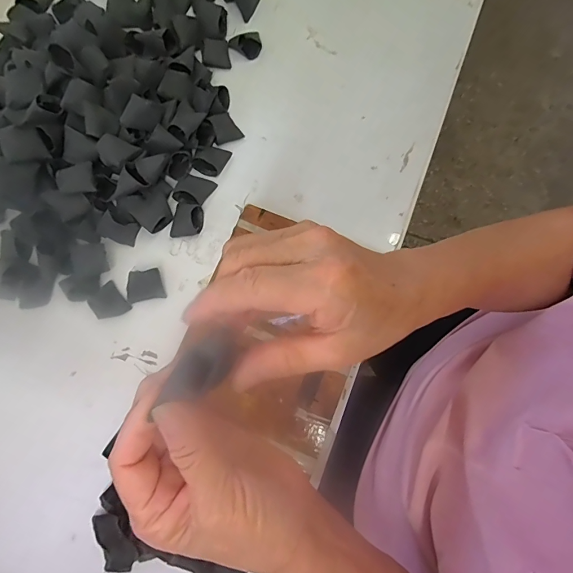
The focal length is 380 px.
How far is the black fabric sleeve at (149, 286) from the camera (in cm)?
43.4
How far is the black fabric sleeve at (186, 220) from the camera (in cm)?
44.1
